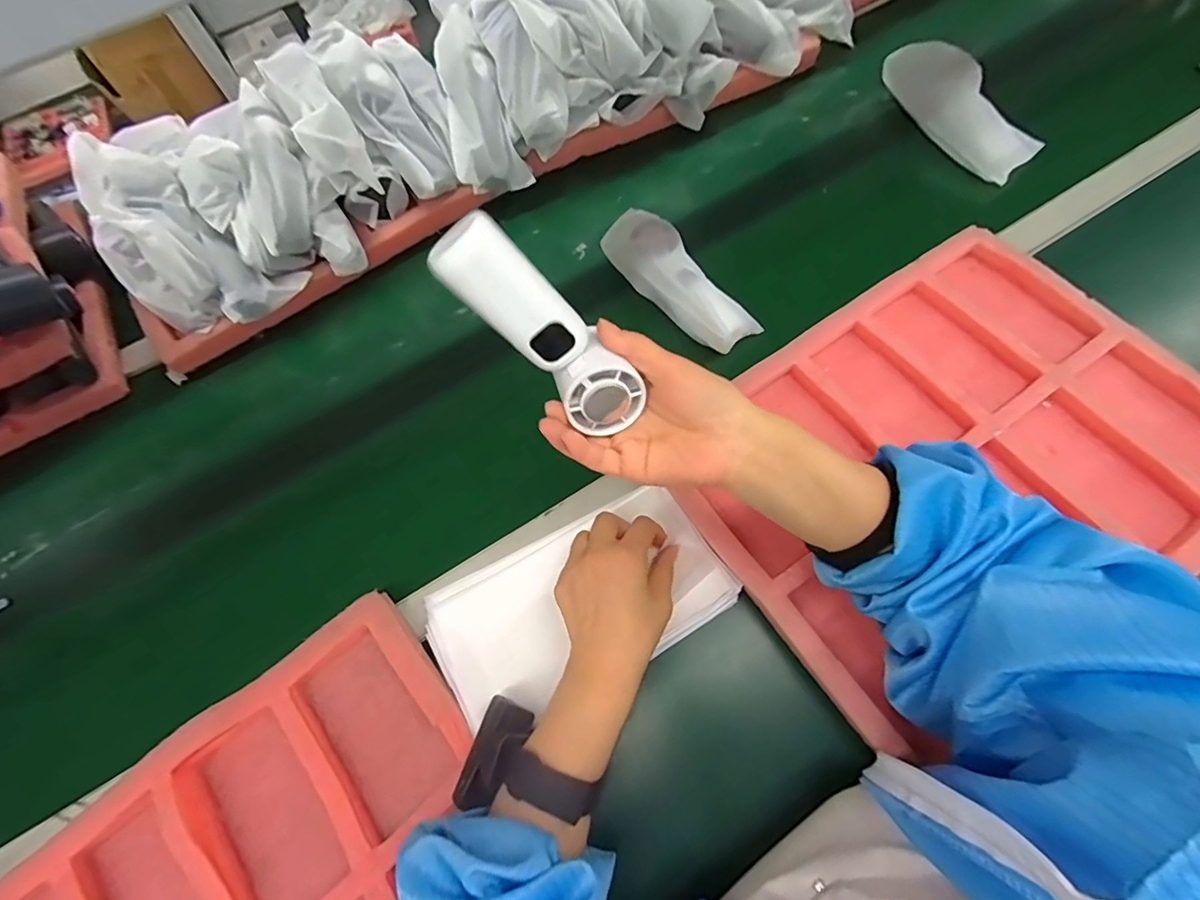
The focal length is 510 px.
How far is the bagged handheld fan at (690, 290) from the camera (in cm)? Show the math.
Edge pixels: (616, 219), (734, 345)
Physical size: about 18.0 cm
Apparent size = sqrt((734 - 616)^2 + (345 - 219)^2) = 173 px
Distance = focal length * physical size / apparent size = 510 * 18.0 / 173 = 53.1 cm
